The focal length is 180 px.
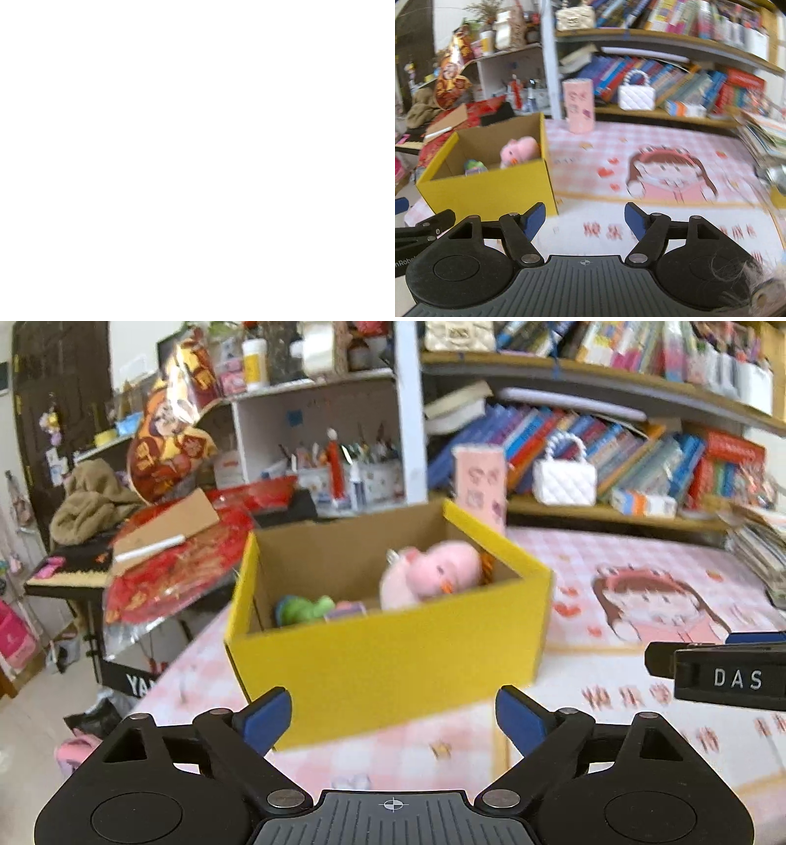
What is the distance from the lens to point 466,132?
1.253ft

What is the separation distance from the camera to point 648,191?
1.115 ft

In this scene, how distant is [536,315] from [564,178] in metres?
0.359

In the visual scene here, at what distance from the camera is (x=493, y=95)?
0.793m

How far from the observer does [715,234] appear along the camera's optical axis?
64 mm

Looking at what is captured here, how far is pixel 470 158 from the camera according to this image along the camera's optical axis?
0.416 m

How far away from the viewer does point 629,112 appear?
602 millimetres

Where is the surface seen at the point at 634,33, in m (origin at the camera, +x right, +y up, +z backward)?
(0.159, 0.404, -0.453)

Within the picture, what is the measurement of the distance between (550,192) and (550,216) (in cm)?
5.7

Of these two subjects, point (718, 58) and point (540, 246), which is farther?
point (718, 58)

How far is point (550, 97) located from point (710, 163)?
567 millimetres

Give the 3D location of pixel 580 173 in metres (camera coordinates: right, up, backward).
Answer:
(-0.007, -0.024, -0.400)

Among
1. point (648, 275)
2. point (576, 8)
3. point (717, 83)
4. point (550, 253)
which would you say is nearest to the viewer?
point (648, 275)

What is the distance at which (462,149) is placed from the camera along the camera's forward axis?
1.294 ft

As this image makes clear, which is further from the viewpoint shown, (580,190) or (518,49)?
(518,49)

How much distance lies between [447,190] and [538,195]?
0.491ft

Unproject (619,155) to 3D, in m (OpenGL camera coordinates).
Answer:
(0.088, 0.015, -0.449)

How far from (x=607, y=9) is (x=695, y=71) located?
1.241 feet

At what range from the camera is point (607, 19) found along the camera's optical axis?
1.568 ft

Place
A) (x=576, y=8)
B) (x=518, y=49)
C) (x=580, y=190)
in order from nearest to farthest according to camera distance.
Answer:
(x=580, y=190) → (x=576, y=8) → (x=518, y=49)

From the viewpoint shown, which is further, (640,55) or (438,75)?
(438,75)

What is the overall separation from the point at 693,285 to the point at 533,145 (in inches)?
12.24

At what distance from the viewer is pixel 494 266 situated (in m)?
0.049
